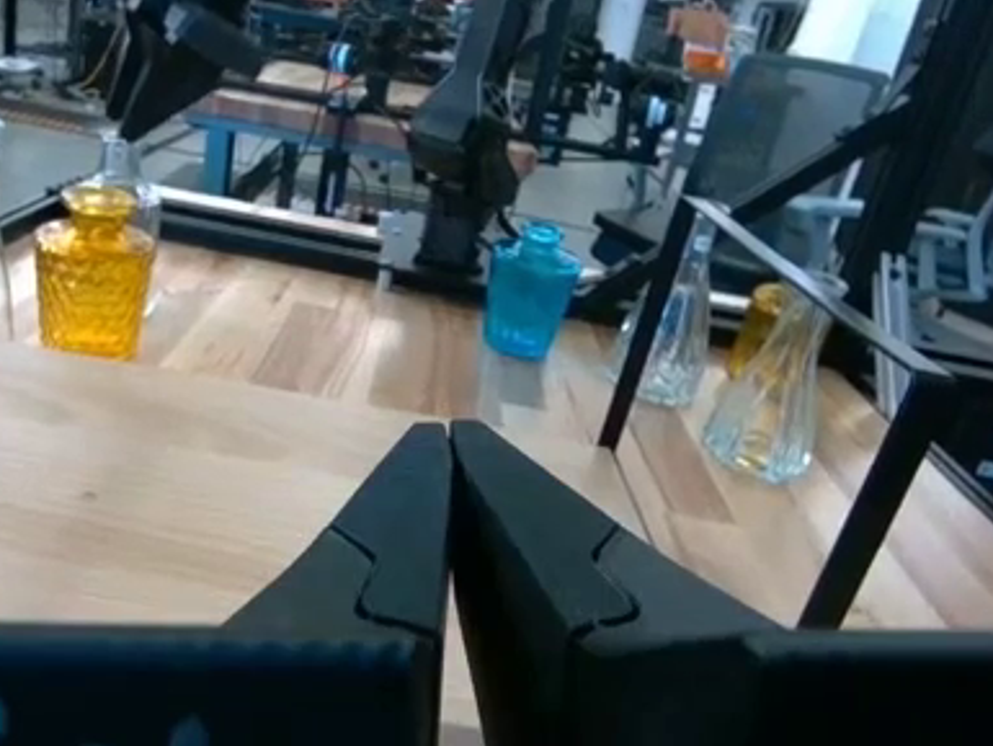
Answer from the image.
Query: Would the gripper still be short of the yellow vase located at [96, 249] after advancing 30 centimeters in the direction it points? Answer yes or no.
Result: yes
Query: What side-to-side motion aligns the claw with the yellow vase located at [96, 249] (centimeters)?
Result: left: 18.3 centimeters
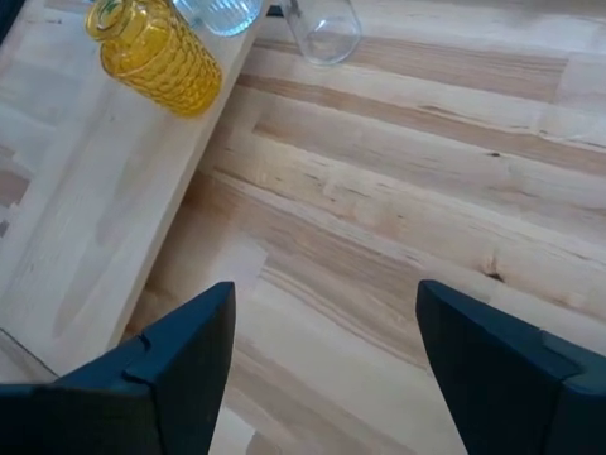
Query: Would the gripper still be short of the amber-yellow vase after advancing 40 centimeters in the direction it points? Answer yes or no.
Result: no
Query: What side-to-side motion aligns the claw with the amber-yellow vase (centimeters)?
Result: left: 11.1 centimeters
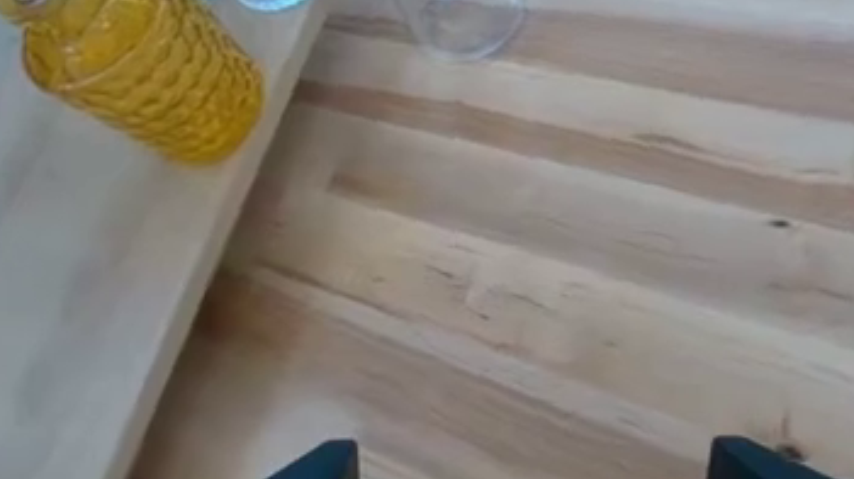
Query: Would the gripper still be short of the amber-yellow vase after advancing 28 centimeters in the direction it points? Answer yes or no.
Result: no
Query: What side-to-side motion aligns the claw with the amber-yellow vase (centimeters)?
Result: left: 14.0 centimeters
